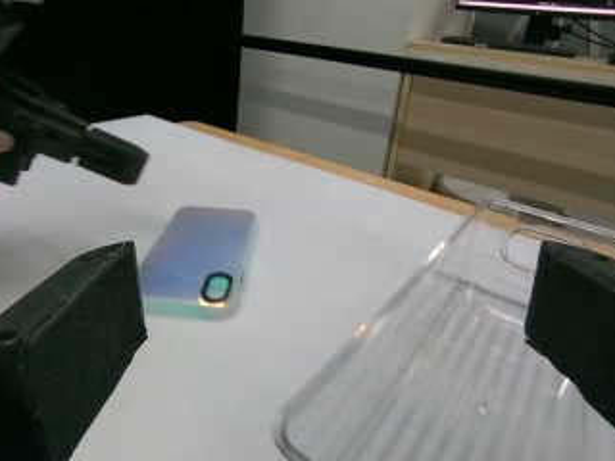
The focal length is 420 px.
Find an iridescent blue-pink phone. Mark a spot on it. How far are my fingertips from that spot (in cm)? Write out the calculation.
Where the fingertips would meet: pixel (329, 254), depth ≈ 11.2 cm
Iridescent blue-pink phone: pixel (198, 254), depth ≈ 32.4 cm
Ahead = object depth - fingertip depth = 32.4 - 11.2 = 21.2 cm
Right of the fingertips ≈ -8.5 cm
Down from the fingertips ≈ 1.2 cm
Straight-line distance = √(ahead² + right² + down²) = √(21.2² + (-8.5)² + 1.2²) = 22.9 cm
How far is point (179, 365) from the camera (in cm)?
23.1
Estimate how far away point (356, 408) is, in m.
0.19
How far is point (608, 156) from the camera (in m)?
1.21
